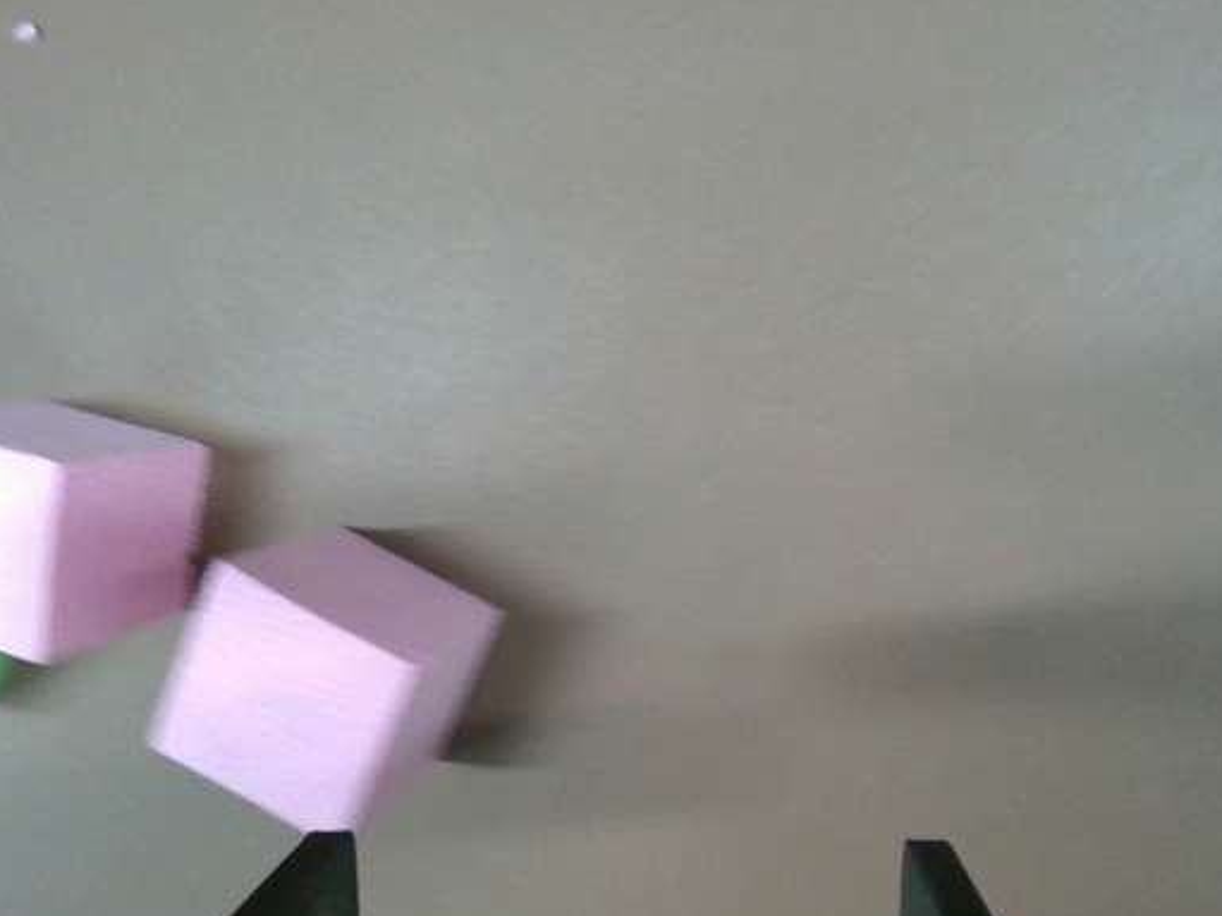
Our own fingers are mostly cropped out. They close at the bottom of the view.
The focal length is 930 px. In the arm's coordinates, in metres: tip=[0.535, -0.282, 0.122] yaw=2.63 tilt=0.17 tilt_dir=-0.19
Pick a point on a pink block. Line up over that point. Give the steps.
Pink block: at (326, 673)
Going straight down, the gripper lands at: (722, 676)
Error right in the picture ≈ -0.097 m
Error up in the picture ≈ 0.017 m
Picture right, in the arm's axes = (cos(yaw), sin(yaw)) = (cos(2.63), sin(2.63)) = (-0.872, 0.490)
Picture up, in the arm's axes = (-sin(yaw), cos(yaw)) = (-0.490, -0.872)
Move = error right × picture right + error up × picture up = -0.097 × (-0.872, 0.490) + 0.017 × (-0.490, -0.872) = (0.076, -0.062) m
New position = tip + move = (0.535, -0.282) + (0.076, -0.062) = (0.611, -0.344) m
Distance to move = √(0.076² + (-0.062)²) = 0.098 m
Lined up before the move (within 0.02 m)? 0.098 ≥ 0.02, so no
